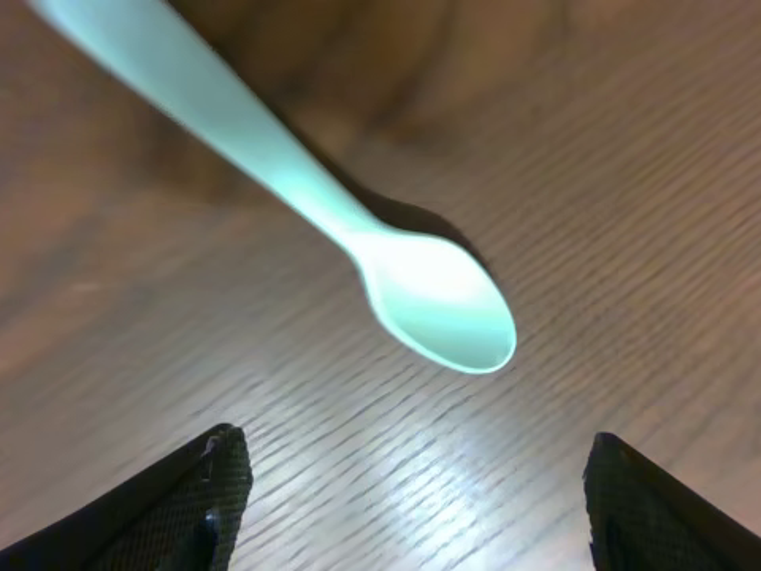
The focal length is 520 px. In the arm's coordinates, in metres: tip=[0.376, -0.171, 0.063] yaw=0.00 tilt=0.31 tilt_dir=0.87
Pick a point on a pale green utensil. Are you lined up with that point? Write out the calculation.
Pale green utensil: pixel (438, 303)
Where the gripper would land: (365, 349)
Offset right in the image ≈ 0.023 m
Offset up in the image ≈ 0.015 m
Image right, in the arm's axes = (cos(yaw), sin(yaw)) = (cos(0.00), sin(0.00)) = (1.000, 0.000)
Image up, in the arm's axes = (-sin(yaw), cos(yaw)) = (0.000, 1.000)
Move = offset right * image right + offset up * image up = 0.023 * (1.000, 0.000) + 0.015 * (0.000, 1.000) = (0.023, 0.015) m
Target = tip + move = (0.376, -0.171) + (0.023, 0.015) = (0.399, -0.156) m
Length of the move = sqrt(0.023^2 + 0.015^2) = 0.027 m
Lined up (within 0.02 m)? 0.027 >= 0.02, so no
